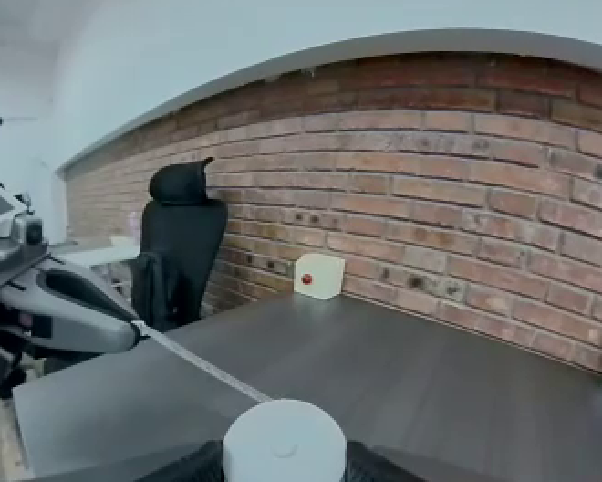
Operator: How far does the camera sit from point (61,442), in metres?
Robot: 0.198
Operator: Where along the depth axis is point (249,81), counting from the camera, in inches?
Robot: 36.9
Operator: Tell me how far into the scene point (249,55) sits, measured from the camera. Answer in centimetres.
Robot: 81.4
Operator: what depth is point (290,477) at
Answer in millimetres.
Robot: 78
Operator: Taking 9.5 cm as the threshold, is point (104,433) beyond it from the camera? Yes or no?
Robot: yes
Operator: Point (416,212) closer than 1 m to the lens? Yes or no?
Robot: yes
